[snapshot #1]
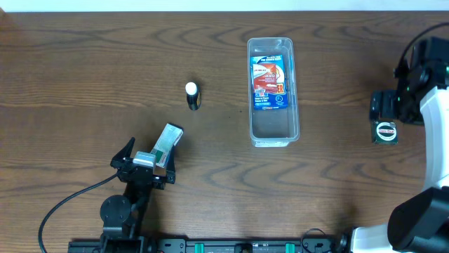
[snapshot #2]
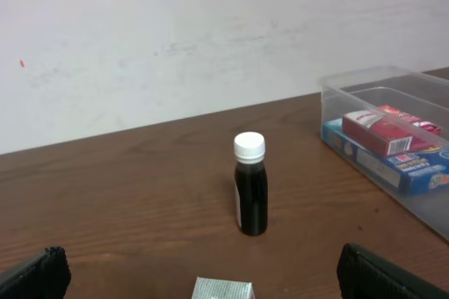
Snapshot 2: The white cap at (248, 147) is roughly 1.2 in across.
